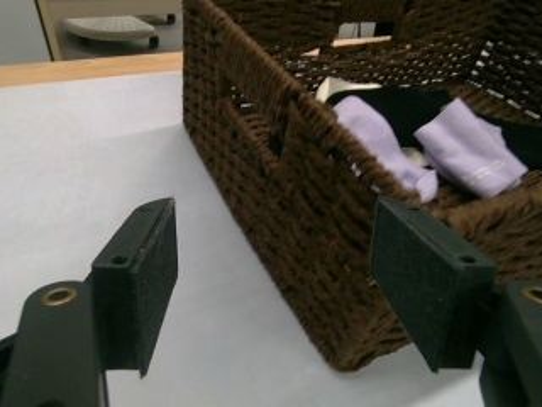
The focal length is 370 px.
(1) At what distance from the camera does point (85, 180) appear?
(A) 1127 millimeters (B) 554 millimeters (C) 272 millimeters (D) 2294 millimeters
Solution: C
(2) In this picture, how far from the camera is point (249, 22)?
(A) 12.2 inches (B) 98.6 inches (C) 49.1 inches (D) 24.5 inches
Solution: A
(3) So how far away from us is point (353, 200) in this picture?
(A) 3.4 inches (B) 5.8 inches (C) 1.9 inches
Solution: B
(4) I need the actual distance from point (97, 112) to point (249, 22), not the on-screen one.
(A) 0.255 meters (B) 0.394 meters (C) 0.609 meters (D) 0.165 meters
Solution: D
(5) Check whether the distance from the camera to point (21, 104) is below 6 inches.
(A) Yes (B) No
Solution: B
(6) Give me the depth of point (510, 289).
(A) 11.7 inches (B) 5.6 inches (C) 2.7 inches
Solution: C
